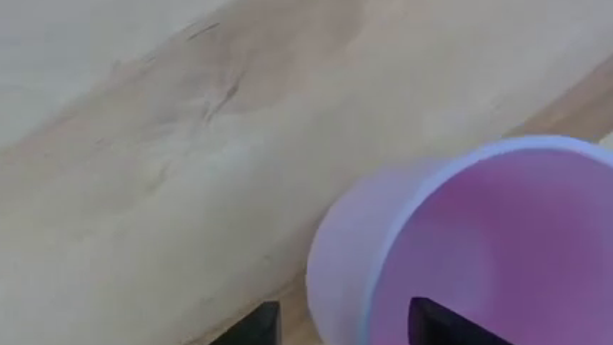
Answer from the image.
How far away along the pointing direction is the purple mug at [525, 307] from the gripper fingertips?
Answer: 4.2 centimeters
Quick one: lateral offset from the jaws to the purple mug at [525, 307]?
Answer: right 6.6 centimeters
